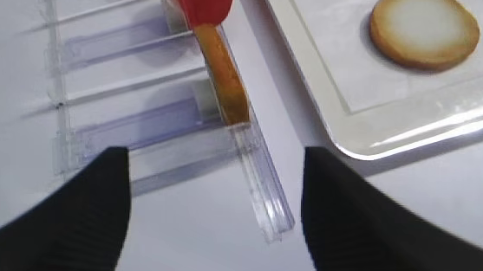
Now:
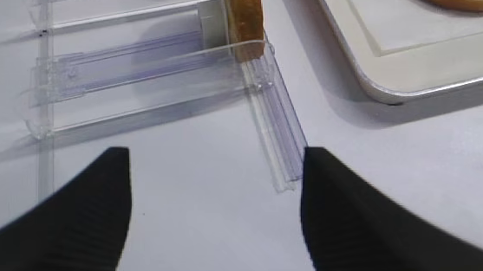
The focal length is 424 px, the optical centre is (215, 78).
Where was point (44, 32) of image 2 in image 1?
[60, 105]
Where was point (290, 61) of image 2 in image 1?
[274, 122]
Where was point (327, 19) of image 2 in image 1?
[305, 82]
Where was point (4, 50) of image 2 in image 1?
[27, 123]
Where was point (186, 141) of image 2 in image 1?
[189, 203]
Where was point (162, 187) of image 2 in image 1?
[172, 246]
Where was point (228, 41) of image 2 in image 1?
[220, 112]
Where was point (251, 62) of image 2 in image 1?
[241, 127]
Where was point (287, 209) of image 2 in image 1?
[276, 261]
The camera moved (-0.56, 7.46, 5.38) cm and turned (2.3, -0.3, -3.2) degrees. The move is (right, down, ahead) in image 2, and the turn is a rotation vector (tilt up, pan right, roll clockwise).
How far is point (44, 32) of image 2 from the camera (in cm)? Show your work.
Same point in image 1: (60, 105)
Lens distortion: small
Without the rotation = (60, 105) rotated by (-2.3, 0.3, 3.2) degrees = (60, 113)
Parallax in y = 113 - 32 = 81 px
Pixels from centre = 113 - 78 = 35 px
Depth = (focal length * move down - pixels from centre * move ahead) / parallax = (424 * 7.46 - 35 * 5.38) / 81 = (3163.04 - 188.3) / 81 = 2974.74 / 81 = 36.7 cm
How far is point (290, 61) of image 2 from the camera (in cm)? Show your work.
Same point in image 1: (274, 122)
Lens distortion: small
Without the rotation = (274, 122) rotated by (-2.3, 0.3, 3.2) degrees = (274, 143)
Parallax in y = 143 - 61 = 82 px
Pixels from centre = 143 - 78 = 65 px
Depth = (focal length * move down - pixels from centre * move ahead) / parallax = (424 * 7.46 - 65 * 5.38) / 82 = (3163.04 - 349.7) / 82 = 2813.34 / 82 = 34.3 cm
